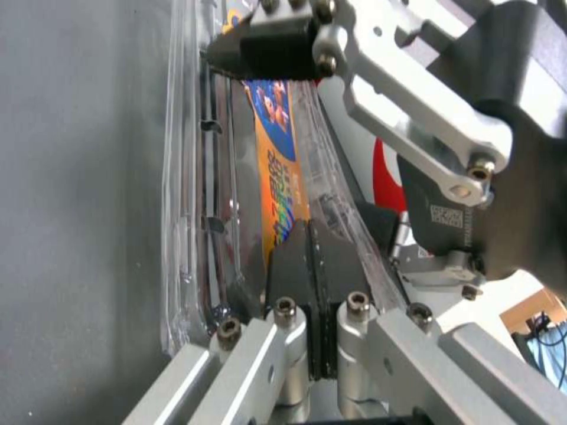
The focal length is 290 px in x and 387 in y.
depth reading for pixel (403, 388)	7.7 centimetres.
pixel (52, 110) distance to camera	9.6 centimetres.
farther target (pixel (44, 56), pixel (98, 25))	Pixel (98, 25).
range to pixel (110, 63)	12.1 centimetres.
